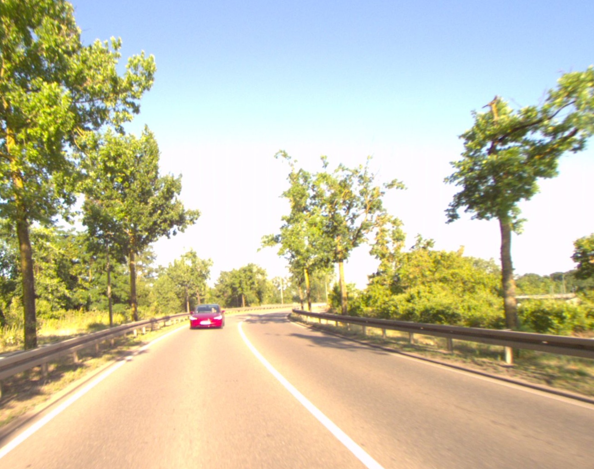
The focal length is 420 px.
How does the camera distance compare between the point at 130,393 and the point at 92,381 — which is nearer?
the point at 130,393

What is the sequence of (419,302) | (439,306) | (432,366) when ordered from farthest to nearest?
(419,302), (439,306), (432,366)

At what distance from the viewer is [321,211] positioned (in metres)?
21.6

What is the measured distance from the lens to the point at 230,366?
33.3 feet

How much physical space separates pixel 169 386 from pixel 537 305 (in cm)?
1264

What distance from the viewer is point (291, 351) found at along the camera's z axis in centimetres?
1347

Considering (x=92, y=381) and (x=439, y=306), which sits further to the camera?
(x=439, y=306)

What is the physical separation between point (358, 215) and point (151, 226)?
34.1 feet

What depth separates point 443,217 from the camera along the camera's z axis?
1131 cm

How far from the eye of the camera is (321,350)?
13870 millimetres

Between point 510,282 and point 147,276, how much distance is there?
6650 cm

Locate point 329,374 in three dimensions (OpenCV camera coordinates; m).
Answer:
(0.67, 3.05, 9.23)

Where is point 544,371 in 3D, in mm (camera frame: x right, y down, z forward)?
(4661, 2747, 9309)

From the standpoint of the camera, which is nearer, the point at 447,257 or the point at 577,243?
the point at 577,243

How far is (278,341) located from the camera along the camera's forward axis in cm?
1667

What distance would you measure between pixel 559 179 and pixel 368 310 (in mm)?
19820

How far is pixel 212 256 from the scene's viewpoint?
4616 centimetres

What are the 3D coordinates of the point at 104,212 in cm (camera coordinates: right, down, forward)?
(-956, -125, 1964)

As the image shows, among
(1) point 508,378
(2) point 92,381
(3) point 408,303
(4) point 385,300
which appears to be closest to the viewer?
(2) point 92,381

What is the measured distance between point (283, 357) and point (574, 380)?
6321mm

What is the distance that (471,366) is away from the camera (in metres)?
9.66

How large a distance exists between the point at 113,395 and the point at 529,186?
9292 millimetres

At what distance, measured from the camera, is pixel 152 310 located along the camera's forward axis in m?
51.8
